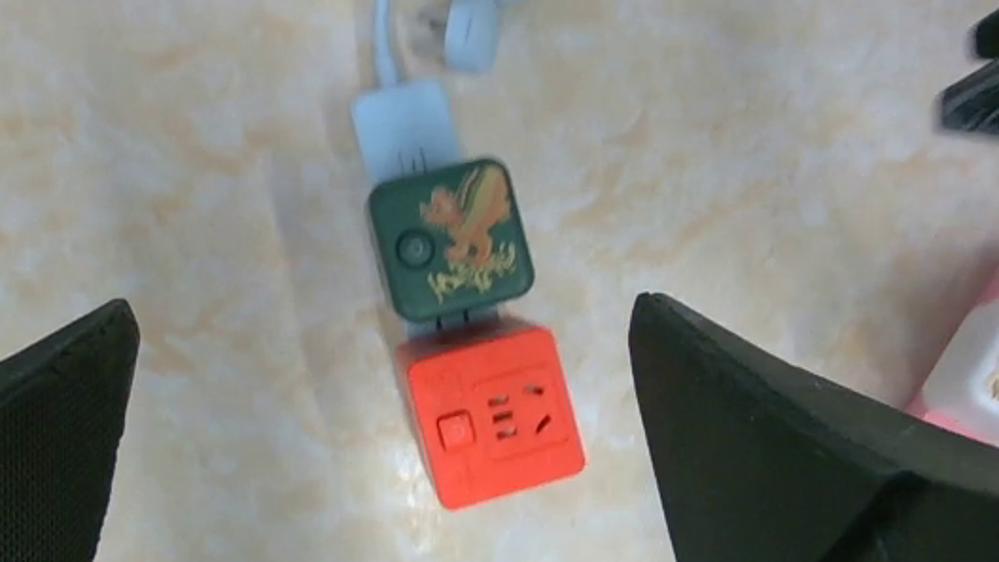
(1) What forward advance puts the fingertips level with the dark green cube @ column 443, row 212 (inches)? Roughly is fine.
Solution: 5 inches
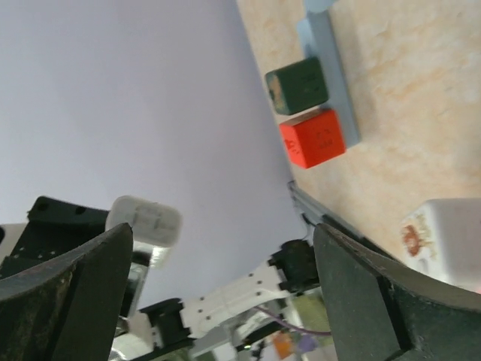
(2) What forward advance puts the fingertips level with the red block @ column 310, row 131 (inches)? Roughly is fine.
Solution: 9 inches
